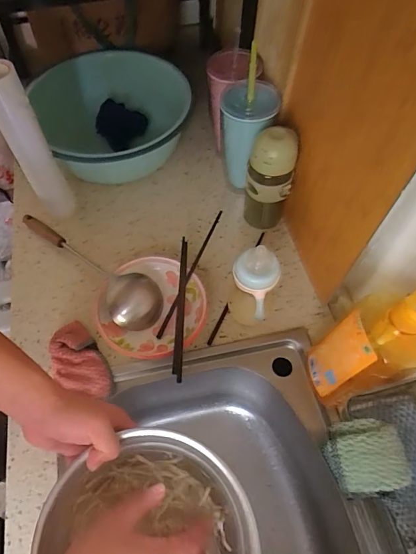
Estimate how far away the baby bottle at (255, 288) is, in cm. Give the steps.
Opposite edges: (267, 247), (237, 321)
Real span ≈ 12.0 cm
Apparent span = √((267 − 237)² + (321 − 247)²) = 80 px
Focal length ≈ 390 px
Distance = focal length × real span / apparent span = 390 × 12.0 / 80 = 58.5 cm
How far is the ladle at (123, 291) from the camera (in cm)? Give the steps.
Opposite edges: (28, 214), (144, 330)
Real span ≈ 29.4 cm
Apparent span = √((144 − 28)² + (330 − 214)²) = 164 px
Distance = focal length × real span / apparent span = 390 × 29.4 / 164 = 69.9 cm
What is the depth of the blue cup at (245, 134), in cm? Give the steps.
Opposite edges: (273, 86), (229, 182)
Real span ≈ 19.5 cm
Apparent span = √((273 − 229)² + (182 − 86)²) = 106 px
Distance = focal length × real span / apparent span = 390 × 19.5 / 106 = 71.7 cm
